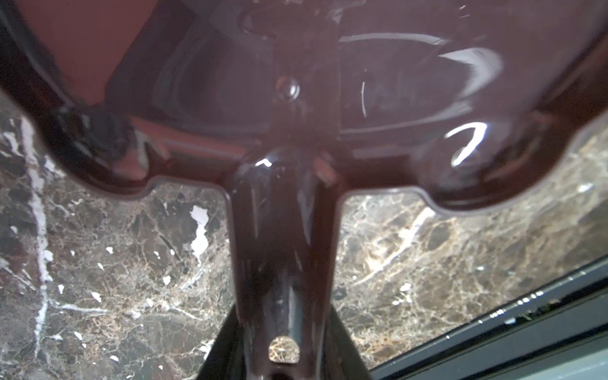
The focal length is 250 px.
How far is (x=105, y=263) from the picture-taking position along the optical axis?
13.6cm

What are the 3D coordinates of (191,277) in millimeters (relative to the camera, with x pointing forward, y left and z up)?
(138, 63, -46)

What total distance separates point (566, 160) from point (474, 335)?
10.0 cm

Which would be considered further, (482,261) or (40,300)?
(40,300)

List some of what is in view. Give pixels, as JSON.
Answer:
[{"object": "dark dustpan", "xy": [281, 73]}]

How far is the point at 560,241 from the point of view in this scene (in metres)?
0.116

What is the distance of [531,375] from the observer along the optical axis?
16.4 cm

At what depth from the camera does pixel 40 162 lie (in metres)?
0.105

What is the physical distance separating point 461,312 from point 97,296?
0.211 meters

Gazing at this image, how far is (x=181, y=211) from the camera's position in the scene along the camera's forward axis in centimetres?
11.6

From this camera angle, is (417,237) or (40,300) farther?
(40,300)

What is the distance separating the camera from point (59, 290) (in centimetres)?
15.0

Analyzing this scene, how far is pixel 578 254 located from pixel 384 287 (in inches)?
3.17

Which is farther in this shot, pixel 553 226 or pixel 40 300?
pixel 40 300

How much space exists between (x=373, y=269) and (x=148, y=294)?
0.131 m

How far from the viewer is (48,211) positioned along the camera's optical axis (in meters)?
0.118

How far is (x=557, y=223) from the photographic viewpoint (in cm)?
11.2

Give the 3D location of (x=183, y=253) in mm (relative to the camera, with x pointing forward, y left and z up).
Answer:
(129, 64, -31)
